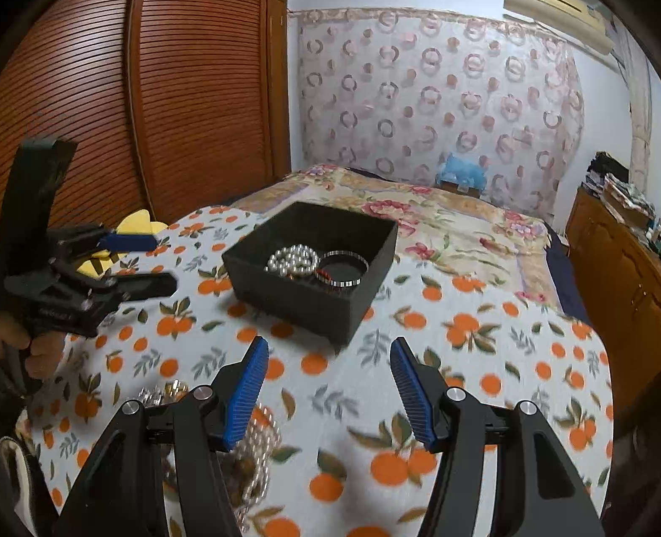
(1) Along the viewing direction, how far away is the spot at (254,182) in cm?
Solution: approximately 126.7 cm
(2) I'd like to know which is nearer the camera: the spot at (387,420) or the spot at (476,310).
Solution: the spot at (387,420)
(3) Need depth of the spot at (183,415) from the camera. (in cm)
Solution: approximately 5.9 cm
